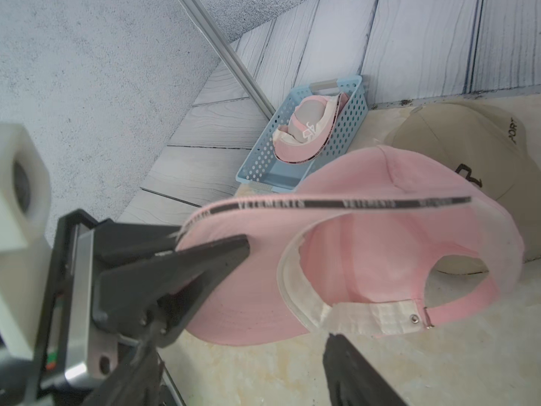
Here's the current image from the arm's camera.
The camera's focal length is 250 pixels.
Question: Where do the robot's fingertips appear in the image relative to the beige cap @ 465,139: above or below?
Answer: Below.

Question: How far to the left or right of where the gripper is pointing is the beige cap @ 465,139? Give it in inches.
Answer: right: 10.9

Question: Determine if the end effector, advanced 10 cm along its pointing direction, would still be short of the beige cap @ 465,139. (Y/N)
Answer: Y.

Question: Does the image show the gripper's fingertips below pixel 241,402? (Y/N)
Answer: N.

